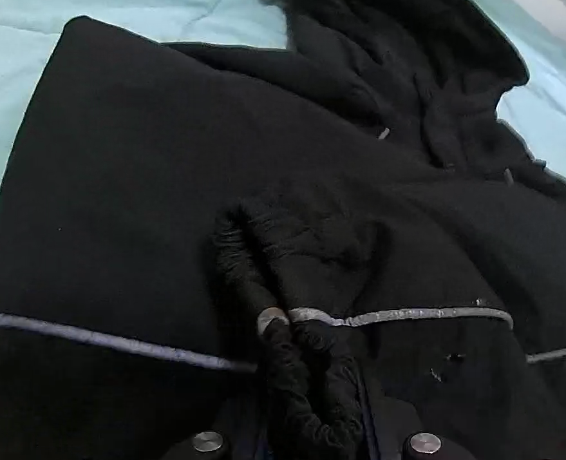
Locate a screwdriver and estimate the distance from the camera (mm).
Not in frame.
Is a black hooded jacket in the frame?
Yes.
